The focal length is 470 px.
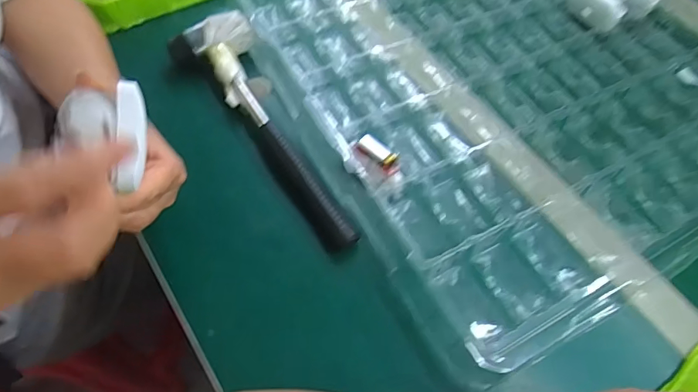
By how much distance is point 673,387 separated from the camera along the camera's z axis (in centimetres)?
33.4

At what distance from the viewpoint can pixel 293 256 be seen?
1.265 ft

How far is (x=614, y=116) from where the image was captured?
45.6 centimetres

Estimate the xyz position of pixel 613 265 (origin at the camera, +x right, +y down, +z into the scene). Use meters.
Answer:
(0.215, 0.056, 0.380)

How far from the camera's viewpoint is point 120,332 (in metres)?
0.716

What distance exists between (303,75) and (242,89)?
6.3cm

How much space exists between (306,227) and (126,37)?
11.49 inches

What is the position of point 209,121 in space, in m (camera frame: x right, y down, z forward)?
(-0.130, -0.070, 0.438)

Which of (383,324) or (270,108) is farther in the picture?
(270,108)

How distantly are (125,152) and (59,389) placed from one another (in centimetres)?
88.1

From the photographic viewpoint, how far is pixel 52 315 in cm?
47.1

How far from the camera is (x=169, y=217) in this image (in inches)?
15.67

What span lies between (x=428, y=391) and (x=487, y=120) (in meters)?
0.256

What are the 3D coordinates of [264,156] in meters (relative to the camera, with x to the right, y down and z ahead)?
(-0.076, -0.036, 0.420)

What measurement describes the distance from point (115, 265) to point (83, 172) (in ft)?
1.210

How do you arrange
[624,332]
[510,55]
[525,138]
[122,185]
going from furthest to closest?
1. [510,55]
2. [525,138]
3. [624,332]
4. [122,185]

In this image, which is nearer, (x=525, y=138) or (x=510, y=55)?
(x=525, y=138)

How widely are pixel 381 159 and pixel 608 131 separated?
23.3 centimetres

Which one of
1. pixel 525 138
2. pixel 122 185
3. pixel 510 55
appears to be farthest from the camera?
pixel 510 55

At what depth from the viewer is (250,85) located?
437 mm

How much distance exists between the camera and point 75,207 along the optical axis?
7.44 inches

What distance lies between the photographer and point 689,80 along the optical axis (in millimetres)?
504
